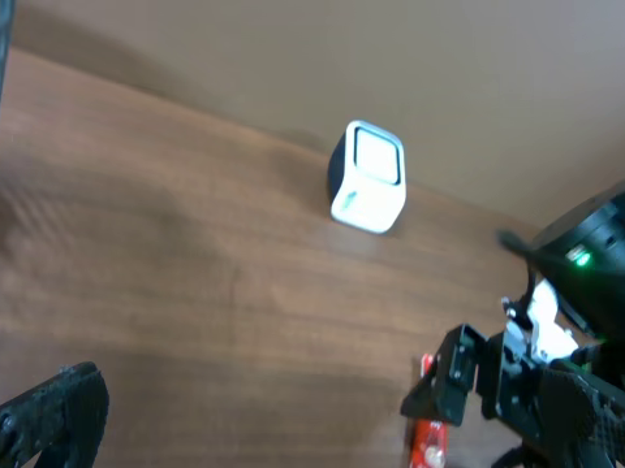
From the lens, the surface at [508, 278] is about 62.8 cm away.
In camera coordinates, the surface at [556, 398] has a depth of 8.5 cm.
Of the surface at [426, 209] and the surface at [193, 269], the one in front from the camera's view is the surface at [193, 269].
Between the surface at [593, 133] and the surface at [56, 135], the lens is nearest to the surface at [56, 135].
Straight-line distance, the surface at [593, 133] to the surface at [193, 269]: 71.4 cm.
